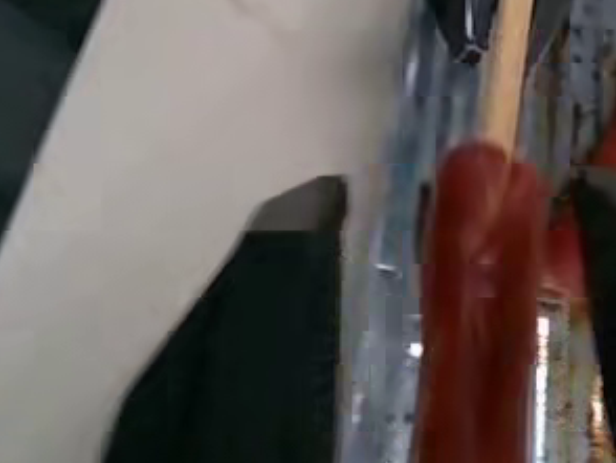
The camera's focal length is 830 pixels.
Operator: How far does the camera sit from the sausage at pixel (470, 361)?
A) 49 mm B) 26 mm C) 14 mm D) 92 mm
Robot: D
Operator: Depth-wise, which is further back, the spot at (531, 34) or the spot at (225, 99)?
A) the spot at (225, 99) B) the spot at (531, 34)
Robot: A
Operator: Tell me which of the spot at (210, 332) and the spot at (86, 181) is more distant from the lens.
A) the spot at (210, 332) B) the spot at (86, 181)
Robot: B
